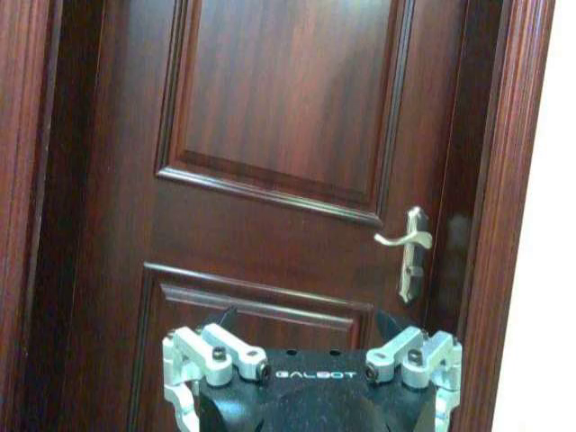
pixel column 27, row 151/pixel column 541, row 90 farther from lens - Pixel column 541, row 90.
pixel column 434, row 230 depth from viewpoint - 0.599 m.
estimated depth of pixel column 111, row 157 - 0.524 m.
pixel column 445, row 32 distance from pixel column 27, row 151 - 0.738 m.
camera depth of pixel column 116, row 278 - 0.539 m.
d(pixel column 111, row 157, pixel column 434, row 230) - 0.628 m.
